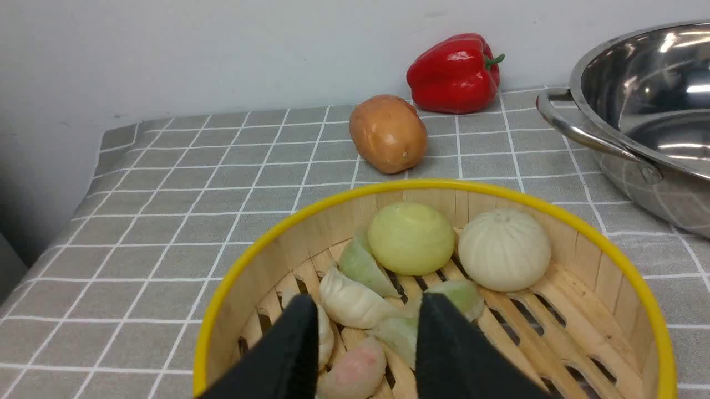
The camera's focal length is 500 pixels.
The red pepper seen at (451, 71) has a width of 3.4 inches.
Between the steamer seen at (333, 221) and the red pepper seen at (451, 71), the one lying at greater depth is the red pepper.
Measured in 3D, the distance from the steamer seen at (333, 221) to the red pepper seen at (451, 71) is 8.6 inches.
